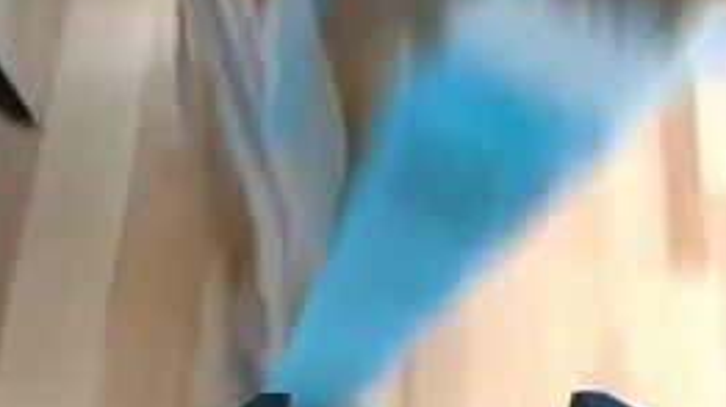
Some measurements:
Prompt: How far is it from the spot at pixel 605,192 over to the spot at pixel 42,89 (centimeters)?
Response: 29.8 cm

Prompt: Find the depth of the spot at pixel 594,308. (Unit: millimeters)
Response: 470 mm

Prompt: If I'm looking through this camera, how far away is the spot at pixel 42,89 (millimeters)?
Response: 465 mm

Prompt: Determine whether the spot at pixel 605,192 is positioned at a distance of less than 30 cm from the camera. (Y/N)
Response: N

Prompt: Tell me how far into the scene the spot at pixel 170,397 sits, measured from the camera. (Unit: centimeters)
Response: 40.8 cm

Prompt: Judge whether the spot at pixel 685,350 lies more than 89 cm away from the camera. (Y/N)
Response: N

